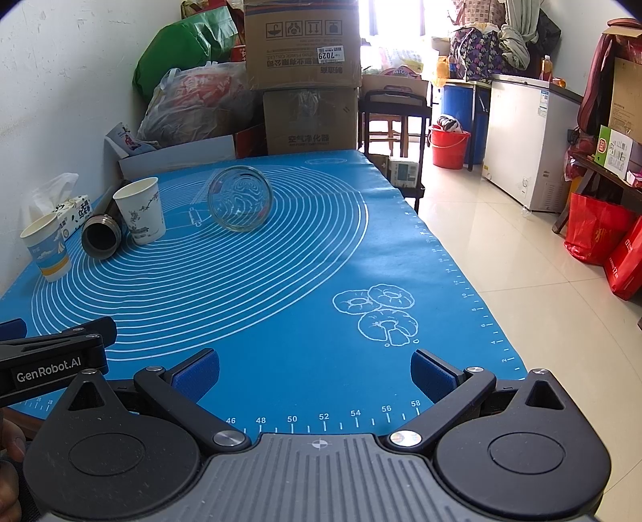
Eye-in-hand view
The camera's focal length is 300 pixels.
**Question:** what is distance of the point at (520, 107) to the camera
No need to be exact.
**Answer:** 54 inches

**Question:** In this picture, how far from the camera is the point at (425, 63)? No need to be exact.
**Answer:** 27 inches

**Question:** Say the depth of the point at (294, 374). No need to be exact.
**Answer:** 8 inches

**Question:** Depth reading at the point at (305, 266)? No need to be exact.
**Answer:** 12 inches

**Question:** Give me the range from the camera to the point at (337, 36). No need to be exact.
**Answer:** 20 inches

**Question:** depth from camera for the point at (356, 190)
No need to be exact.
**Answer:** 19 inches

